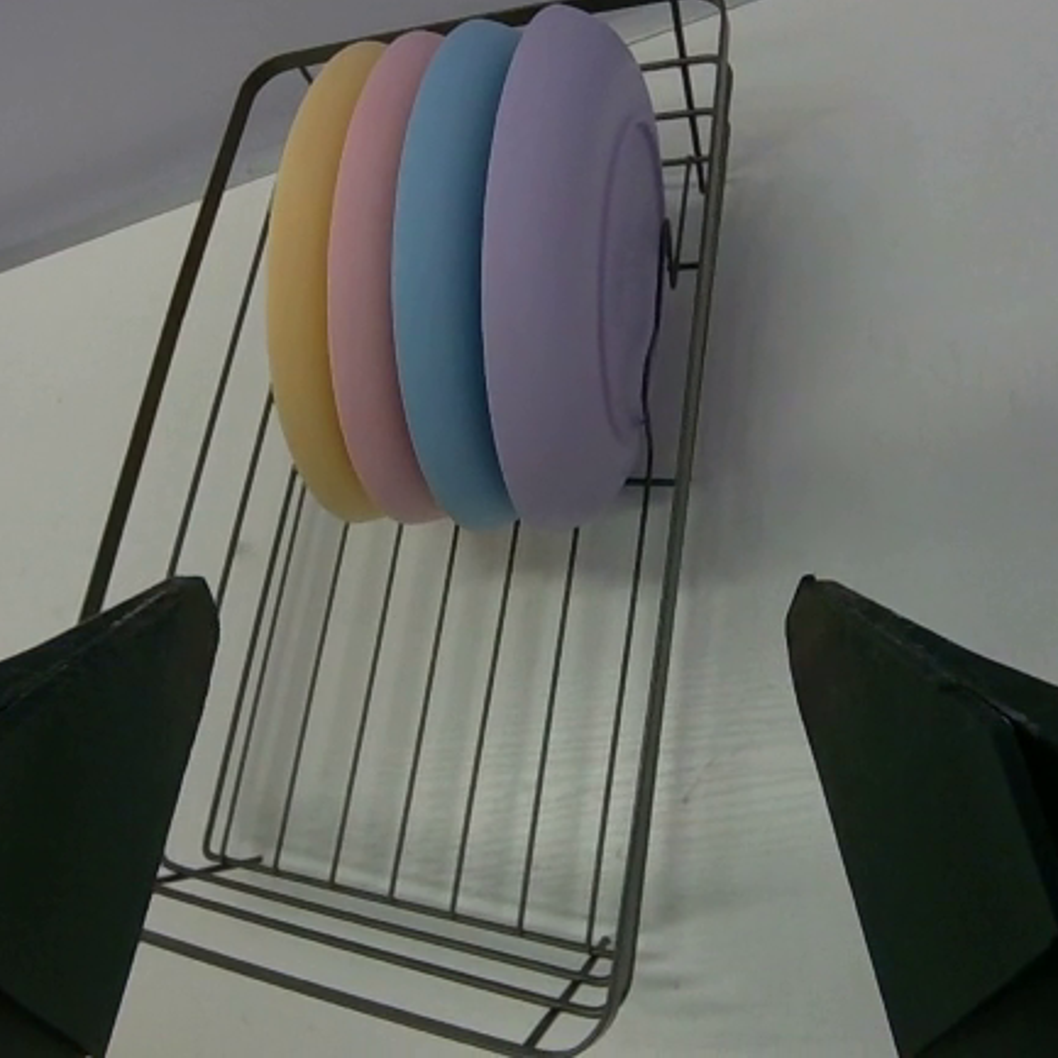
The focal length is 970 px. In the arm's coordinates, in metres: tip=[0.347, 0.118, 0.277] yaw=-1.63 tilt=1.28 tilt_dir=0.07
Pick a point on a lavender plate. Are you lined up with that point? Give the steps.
Lavender plate: pixel (577, 208)
Going straight down, the gripper lands at: (773, 768)
Gap right in the image ≈ -0.017 m
Gap up in the image ≈ 0.150 m
Image right, in the arm's axes = (cos(yaw), sin(yaw)) = (cos(-1.63), sin(-1.63)) = (-0.059, -0.998)
Image up, in the arm's axes = (-sin(yaw), cos(yaw)) = (0.998, -0.059)
Move = gap right · image right + gap up · image up = -0.017 · (-0.059, -0.998) + 0.150 · (0.998, -0.059) = (0.151, 0.008) m
Goal = tip + move = (0.347, 0.118) + (0.151, 0.008) = (0.498, 0.126) m
Distance to move = √(0.151² + 0.008²) = 0.151 m
Lined up (within 0.02 m)? 0.151 ≥ 0.02, so no
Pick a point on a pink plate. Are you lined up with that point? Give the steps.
Pink plate: pixel (365, 375)
Going straight down, the gripper lands at: (773, 768)
Gap right in the image ≈ -0.094 m
Gap up in the image ≈ 0.113 m
Image right, in the arm's axes = (cos(yaw), sin(yaw)) = (cos(-1.63), sin(-1.63)) = (-0.059, -0.998)
Image up, in the arm's axes = (-sin(yaw), cos(yaw)) = (0.998, -0.059)
Move = gap right · image right + gap up · image up = -0.094 · (-0.059, -0.998) + 0.113 · (0.998, -0.059) = (0.118, 0.087) m
Goal = tip + move = (0.347, 0.118) + (0.118, 0.087) = (0.465, 0.205) m
Distance to move = √(0.118² + 0.087²) = 0.147 m
Lined up (within 0.02 m)? 0.147 ≥ 0.02, so no
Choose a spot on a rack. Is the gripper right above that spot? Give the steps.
Rack: pixel (409, 844)
Going straight down, the gripper lands at: (773, 768)
Gap right in the image ≈ -0.162 m
Gap up in the image ≈ -0.027 m
Image right, in the arm's axes = (cos(yaw), sin(yaw)) = (cos(-1.63), sin(-1.63)) = (-0.059, -0.998)
Image up, in the arm's axes = (-sin(yaw), cos(yaw)) = (0.998, -0.059)
Move = gap right · image right + gap up · image up = -0.162 · (-0.059, -0.998) + (-0.027) · (0.998, -0.059) = (-0.017, 0.163) m
Goal = tip + move = (0.347, 0.118) + (-0.017, 0.163) = (0.330, 0.281) m
Distance to move = √((-0.017)² + 0.163²) = 0.164 m
Lined up (within 0.02 m)? 0.164 ≥ 0.02, so no
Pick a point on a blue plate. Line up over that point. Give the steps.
Blue plate: pixel (441, 191)
Going straight down, the gripper lands at: (773, 768)
Gap right in the image ≈ -0.053 m
Gap up in the image ≈ 0.152 m
Image right, in the arm's axes = (cos(yaw), sin(yaw)) = (cos(-1.63), sin(-1.63)) = (-0.059, -0.998)
Image up, in the arm's axes = (-sin(yaw), cos(yaw)) = (0.998, -0.059)
Move = gap right · image right + gap up · image up = -0.053 · (-0.059, -0.998) + 0.152 · (0.998, -0.059) = (0.155, 0.044) m
Goal = tip + move = (0.347, 0.118) + (0.155, 0.044) = (0.502, 0.162) m
Distance to move = √(0.155² + 0.044²) = 0.161 m
Lined up before the move (within 0.02 m)? 0.161 ≥ 0.02, so no
